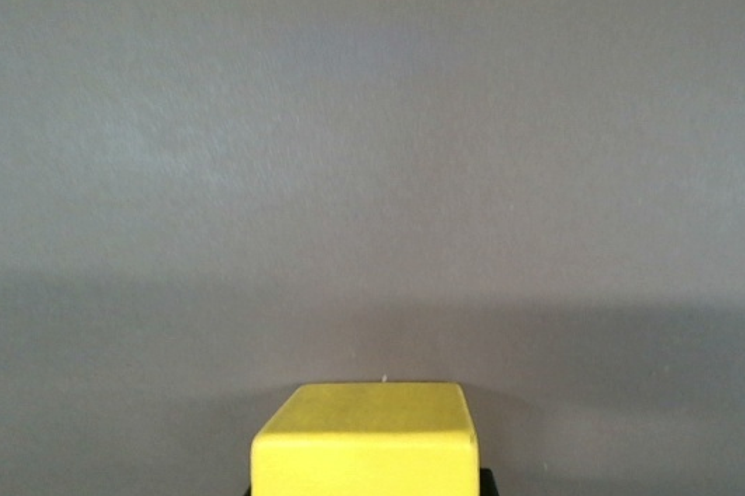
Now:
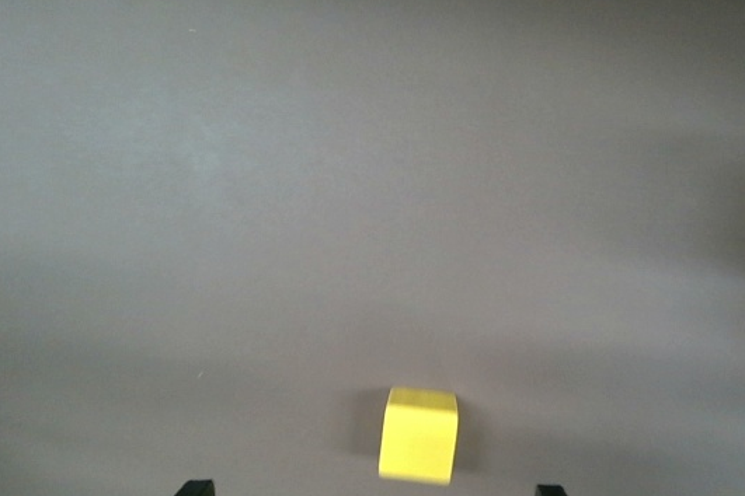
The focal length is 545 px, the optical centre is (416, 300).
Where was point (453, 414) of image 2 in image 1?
[458, 432]
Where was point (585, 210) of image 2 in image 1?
out of view
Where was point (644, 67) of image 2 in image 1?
out of view
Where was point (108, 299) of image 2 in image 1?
out of view
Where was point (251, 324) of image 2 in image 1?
out of view
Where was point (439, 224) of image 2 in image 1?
out of view
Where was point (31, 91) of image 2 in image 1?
out of view
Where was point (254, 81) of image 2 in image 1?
out of view
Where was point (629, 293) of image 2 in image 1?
out of view
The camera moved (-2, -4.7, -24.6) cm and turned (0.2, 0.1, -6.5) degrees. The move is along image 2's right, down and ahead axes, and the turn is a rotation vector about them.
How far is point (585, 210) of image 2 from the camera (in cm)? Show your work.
Match in image 1: out of view, so can't triangulate
Depth by eye: about 39.6 cm
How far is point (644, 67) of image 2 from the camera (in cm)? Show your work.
Match in image 1: out of view, so can't triangulate
Depth by eye: about 38.5 cm
